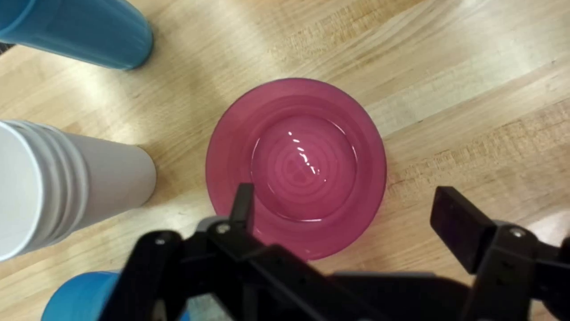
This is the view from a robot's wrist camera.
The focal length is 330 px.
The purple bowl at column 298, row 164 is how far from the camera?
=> 25 cm
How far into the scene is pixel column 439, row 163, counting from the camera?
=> 23 cm
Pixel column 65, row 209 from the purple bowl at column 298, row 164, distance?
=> 15 cm
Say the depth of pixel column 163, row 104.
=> 28 cm
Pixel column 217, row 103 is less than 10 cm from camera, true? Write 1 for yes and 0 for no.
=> 0
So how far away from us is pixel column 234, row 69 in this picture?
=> 27 cm
